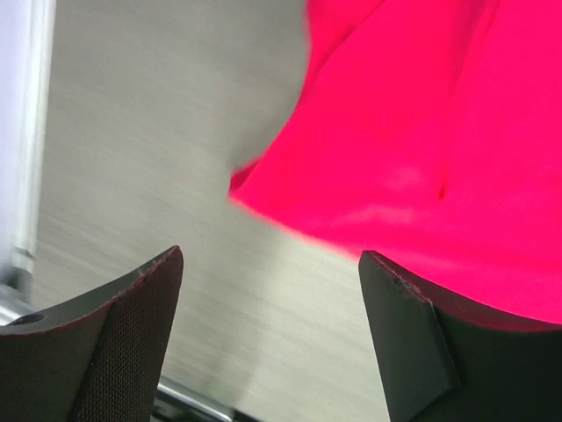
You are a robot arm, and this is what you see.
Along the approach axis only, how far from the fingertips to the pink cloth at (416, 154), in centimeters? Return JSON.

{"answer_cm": 10.8}

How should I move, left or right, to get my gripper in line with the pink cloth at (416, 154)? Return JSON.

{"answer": "right"}

